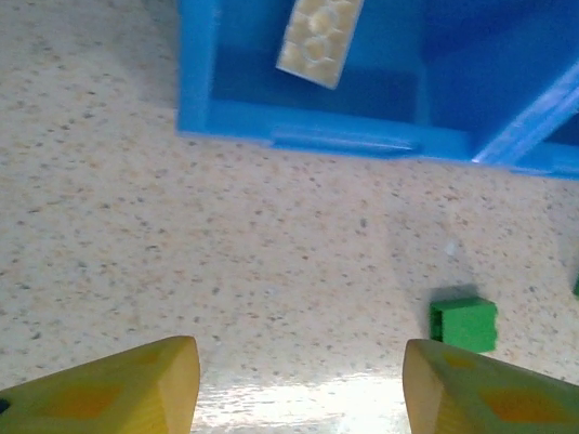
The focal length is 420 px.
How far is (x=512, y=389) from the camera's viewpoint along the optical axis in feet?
0.225

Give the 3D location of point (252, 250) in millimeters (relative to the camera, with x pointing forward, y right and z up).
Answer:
(239, -21, -19)

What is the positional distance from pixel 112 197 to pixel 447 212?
0.200 meters

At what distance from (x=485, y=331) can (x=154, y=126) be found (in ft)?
0.763

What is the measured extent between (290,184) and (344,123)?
64 millimetres

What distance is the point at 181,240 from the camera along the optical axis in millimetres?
229

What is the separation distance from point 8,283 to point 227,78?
0.499 feet

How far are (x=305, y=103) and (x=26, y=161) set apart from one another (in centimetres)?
14.7

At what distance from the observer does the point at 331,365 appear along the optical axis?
25.7 cm

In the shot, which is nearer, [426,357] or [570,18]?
[426,357]

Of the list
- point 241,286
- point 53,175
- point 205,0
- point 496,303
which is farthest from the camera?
point 496,303

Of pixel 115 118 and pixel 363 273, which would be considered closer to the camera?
pixel 115 118

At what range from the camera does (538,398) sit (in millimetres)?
67

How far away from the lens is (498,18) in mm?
188

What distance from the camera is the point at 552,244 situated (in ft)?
0.955

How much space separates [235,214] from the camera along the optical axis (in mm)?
235

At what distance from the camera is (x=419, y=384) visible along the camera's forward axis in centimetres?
8.2

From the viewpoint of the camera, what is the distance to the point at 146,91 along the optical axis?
218 millimetres

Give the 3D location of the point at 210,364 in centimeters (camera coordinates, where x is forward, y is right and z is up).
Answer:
(23.8, -4.4, -8.2)

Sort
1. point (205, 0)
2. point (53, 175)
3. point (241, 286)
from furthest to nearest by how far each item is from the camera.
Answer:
point (241, 286), point (53, 175), point (205, 0)

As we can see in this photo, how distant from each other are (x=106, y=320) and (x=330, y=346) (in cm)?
12.8

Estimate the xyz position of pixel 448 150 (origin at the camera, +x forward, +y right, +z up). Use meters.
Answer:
(0.200, 0.076, 0.032)

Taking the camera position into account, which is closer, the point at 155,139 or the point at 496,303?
the point at 155,139
